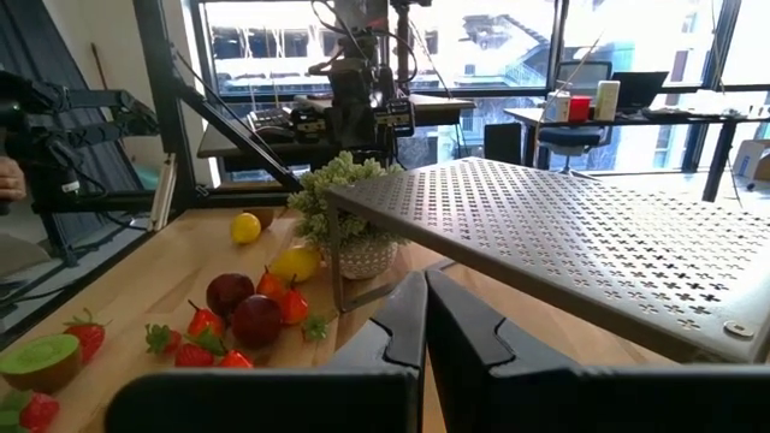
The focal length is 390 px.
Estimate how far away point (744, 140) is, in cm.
356.8
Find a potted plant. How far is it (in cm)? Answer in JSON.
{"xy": [369, 244], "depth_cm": 44.1}
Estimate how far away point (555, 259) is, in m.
0.23
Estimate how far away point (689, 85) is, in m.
3.61
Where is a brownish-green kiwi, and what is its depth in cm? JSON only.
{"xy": [41, 365], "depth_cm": 30.2}
